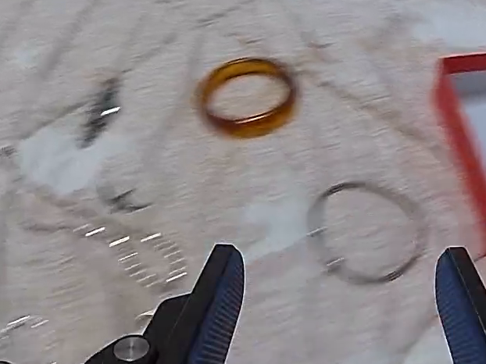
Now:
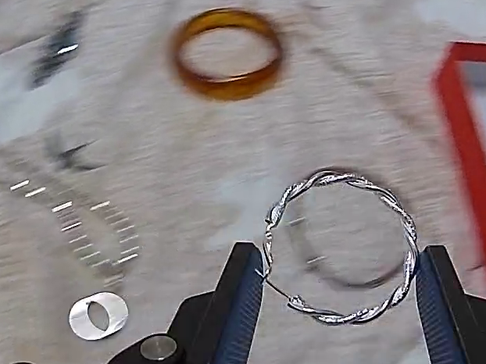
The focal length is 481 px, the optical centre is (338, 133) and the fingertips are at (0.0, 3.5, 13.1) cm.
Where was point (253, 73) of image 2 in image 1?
[270, 111]
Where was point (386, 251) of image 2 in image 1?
[397, 250]
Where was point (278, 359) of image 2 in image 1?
[305, 348]
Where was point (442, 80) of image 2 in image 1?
[440, 93]
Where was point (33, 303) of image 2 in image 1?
[98, 321]
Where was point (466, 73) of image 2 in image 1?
[458, 84]
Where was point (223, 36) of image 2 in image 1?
[242, 83]
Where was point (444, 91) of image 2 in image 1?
[442, 102]
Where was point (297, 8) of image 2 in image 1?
[304, 49]
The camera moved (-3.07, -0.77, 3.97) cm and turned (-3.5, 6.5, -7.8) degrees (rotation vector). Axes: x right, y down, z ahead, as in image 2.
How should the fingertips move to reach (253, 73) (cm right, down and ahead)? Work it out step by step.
Match in image 1: (270, 111)
Lens distortion: small
Without the rotation = (270, 111) rotated by (3.5, -6.5, 7.8) degrees = (219, 68)
Shift in x = 219 − 253 = -34 px
Pixels from centre = 219 − 338 = -119 px
Depth = (focal length × move right − pixels from centre × move ahead) / shift = (481 × (-3.07) − (-119) × 3.97) / (-34) = (-1476.67 − (-472.43)) / (-34) = -1004.24 / (-34) = 29.5 cm
Right of the camera = (x − centre x) × depth / focal length = (253 − 338) × 29.5 / 481 = -5.2 cm
Down from the camera = (y − centre y) × depth / focal length = (73 − 133) × 29.5 / 481 = -3.7 cm
From the fingertips = (right, down, depth) − fingertips = (-5.2, -3.7, 29.5) − (0.0, 3.5, 13.1) = (-5.2, -7.2, 16.4) cm
Would the fingertips close on that exact spot? no
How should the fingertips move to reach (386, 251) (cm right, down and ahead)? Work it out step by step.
Match in image 1: (397, 250)
Lens distortion: small
Without the rotation = (397, 250) rotated by (3.5, -6.5, 7.8) degrees = (328, 222)
Shift in x = 328 − 386 = -58 px
Pixels from centre = 328 − 338 = -10 px
Depth = (focal length × move right − pixels from centre × move ahead) / shift = (481 × (-3.07) − (-10) × 3.97) / (-58) = (-1476.67 − (-39.7)) / (-58) = -1436.97 / (-58) = 24.8 cm
Right of the camera ≈ 2.6 cm
Down from the camera ≈ 6.3 cm
From the fingertips = (right, down, depth) − fingertips = (2.6, 6.3, 24.8) − (0.0, 3.5, 13.1) = (2.6, 2.8, 11.7) cm
Would the fingertips close on that exact spot? no
